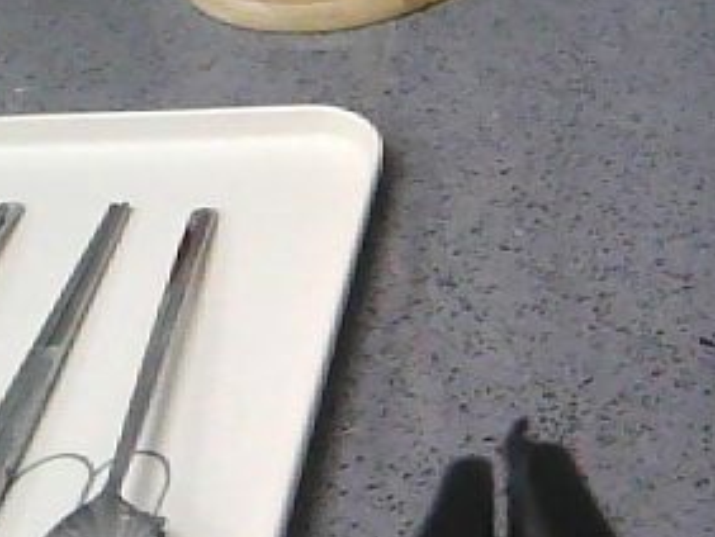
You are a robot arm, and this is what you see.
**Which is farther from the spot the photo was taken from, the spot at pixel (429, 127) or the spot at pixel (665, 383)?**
spot at pixel (429, 127)

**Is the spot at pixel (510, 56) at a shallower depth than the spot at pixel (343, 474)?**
no

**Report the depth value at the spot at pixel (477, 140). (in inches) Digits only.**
18.0

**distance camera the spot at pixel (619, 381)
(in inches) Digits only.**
14.0

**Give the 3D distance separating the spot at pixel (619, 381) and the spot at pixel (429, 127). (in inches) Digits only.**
6.0

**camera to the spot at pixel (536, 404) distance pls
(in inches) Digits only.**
13.9

